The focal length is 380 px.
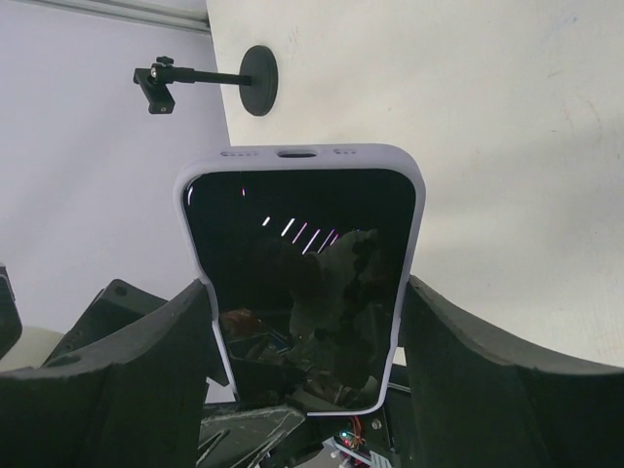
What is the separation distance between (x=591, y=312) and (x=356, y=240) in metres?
0.277

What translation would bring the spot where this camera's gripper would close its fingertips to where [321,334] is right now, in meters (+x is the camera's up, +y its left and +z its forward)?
(-0.021, -0.005, 0.004)

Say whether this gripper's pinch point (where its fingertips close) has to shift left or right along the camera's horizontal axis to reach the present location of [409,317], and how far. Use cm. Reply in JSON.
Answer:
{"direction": "right", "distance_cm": 3.3}

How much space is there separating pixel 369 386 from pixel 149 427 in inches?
4.88

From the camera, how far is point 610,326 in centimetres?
29.0

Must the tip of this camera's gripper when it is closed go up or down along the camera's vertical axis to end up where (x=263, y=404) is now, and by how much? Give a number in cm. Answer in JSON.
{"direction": "down", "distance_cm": 6.0}

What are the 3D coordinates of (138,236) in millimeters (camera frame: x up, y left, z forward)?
(5, 335, 728)

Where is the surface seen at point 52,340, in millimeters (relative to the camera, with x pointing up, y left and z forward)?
(-55, 140, 202)

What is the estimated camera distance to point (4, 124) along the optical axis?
24.58 inches

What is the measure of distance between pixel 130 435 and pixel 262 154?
0.240 ft

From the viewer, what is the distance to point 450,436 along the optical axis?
0.086m

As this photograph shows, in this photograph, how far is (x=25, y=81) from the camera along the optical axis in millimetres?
646

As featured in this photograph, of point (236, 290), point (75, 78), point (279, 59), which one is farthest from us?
point (75, 78)

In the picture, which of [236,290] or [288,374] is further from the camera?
[288,374]

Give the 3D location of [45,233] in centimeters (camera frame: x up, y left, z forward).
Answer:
(0.9, 45.7, 64.3)

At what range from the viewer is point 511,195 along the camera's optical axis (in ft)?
1.106

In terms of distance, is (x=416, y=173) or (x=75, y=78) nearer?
(x=416, y=173)

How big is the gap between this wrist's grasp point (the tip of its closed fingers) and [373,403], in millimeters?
82

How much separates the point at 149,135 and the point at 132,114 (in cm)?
4.9

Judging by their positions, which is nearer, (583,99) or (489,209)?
(583,99)

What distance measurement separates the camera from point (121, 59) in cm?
73.9

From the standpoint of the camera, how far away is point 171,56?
0.797m

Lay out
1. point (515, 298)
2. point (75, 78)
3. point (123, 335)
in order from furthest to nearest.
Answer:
point (75, 78)
point (515, 298)
point (123, 335)

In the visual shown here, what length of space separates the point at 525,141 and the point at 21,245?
0.734 m

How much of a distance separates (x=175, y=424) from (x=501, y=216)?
1.098 ft

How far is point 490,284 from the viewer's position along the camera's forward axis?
1.195 ft

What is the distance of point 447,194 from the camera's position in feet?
1.276
